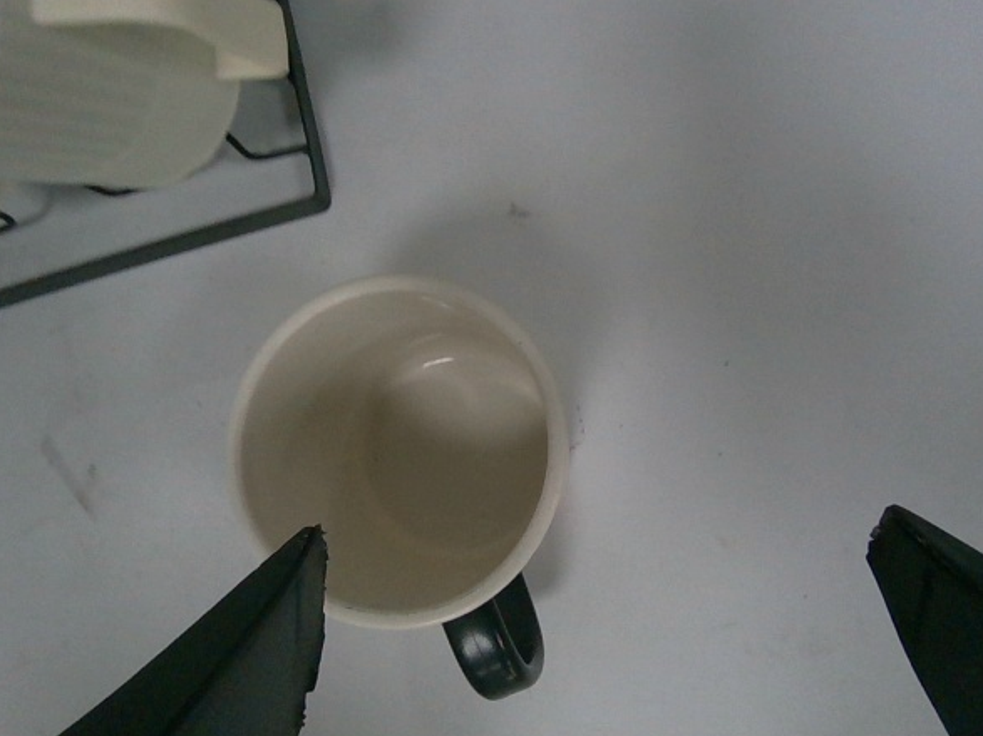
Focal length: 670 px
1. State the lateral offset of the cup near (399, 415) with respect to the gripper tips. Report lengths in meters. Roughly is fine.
0.05 m to the left
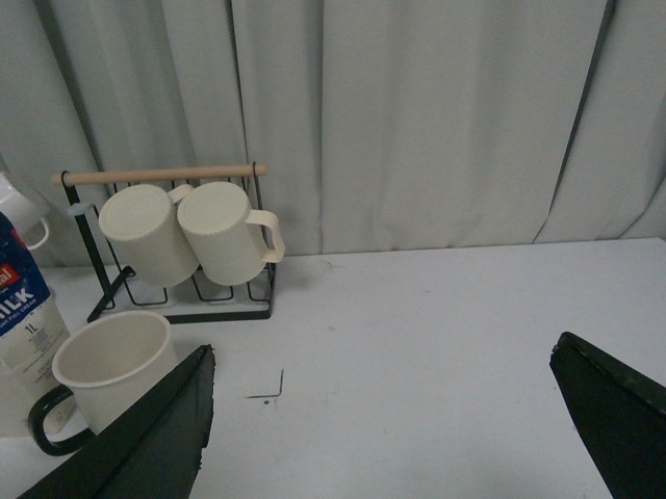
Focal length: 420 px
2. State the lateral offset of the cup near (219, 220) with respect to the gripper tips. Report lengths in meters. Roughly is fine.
0.13 m to the left
